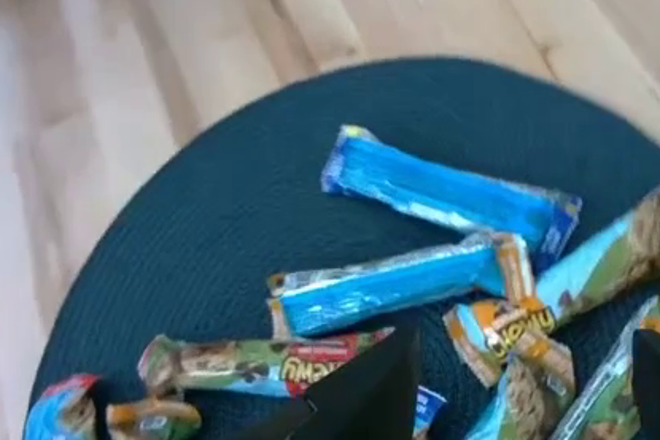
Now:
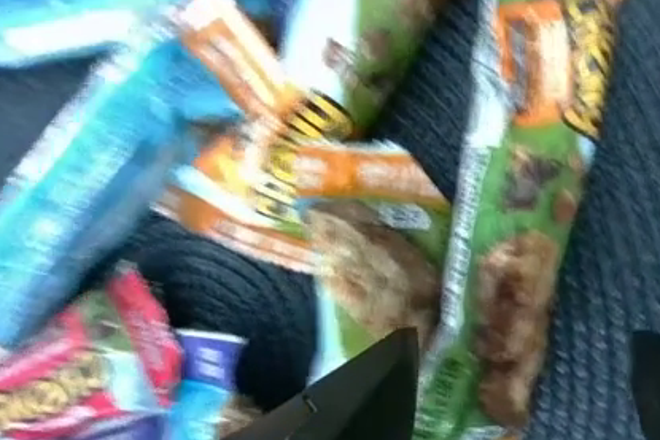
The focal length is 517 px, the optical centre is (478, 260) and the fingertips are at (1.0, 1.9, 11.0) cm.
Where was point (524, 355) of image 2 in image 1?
out of view
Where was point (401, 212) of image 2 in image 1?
[555, 381]
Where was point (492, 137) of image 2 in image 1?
[618, 370]
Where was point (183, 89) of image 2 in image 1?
[486, 274]
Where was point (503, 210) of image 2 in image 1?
[611, 407]
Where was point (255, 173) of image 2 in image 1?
[498, 327]
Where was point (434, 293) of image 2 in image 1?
[551, 428]
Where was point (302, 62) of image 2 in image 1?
[549, 293]
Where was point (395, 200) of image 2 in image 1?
[554, 373]
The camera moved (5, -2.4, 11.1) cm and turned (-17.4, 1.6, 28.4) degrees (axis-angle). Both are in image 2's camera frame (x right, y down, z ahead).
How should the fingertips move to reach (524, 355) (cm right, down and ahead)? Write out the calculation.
In image 1: out of view, so can't triangulate
Depth: about 11.4 cm
Right of the camera = (x - centre x) * depth / focal length = (524 - 478) * 11.4 / 517 = 1.0 cm
Down from the camera = (y - centre y) * depth / focal length = (355 - 260) * 11.4 / 517 = 2.1 cm
Offset = (right, down, depth) - fingertips = (1.0, 2.1, 11.4) - (1.0, 1.9, 11.0) = (0.0, 0.2, 0.4) cm
Between the fingers? yes
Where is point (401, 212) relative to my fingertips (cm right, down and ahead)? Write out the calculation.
In image 1: (555, 381)
Lens distortion: small
Corrected for the turn = (555, 381) rotated by (17.4, -1.6, -28.4) degrees = (549, 181)
Disparity in x = 549 - 401 = 148 px
Pixels from centre = 549 - 478 = 71 px
Depth = (focal length * move right - pixels from centre * move ahead) / disparity = (517 * 5 - 71 * 11.1) / 148 = (2585 - 788.1) / 148 = 1796.9 / 148 = 12.1 cm
Right of the camera = (x - centre x) * depth / focal length = (401 - 478) * 12.1 / 517 = -1.8 cm
Down from the camera = (y - centre y) * depth / focal length = (212 - 260) * 12.1 / 517 = -1.1 cm
Offset = (right, down, depth) - fingertips = (-1.8, -1.1, 12.1) - (1.0, 1.9, 11.0) = (-2.8, -3.0, 1.1) cm
Between the fingers? no
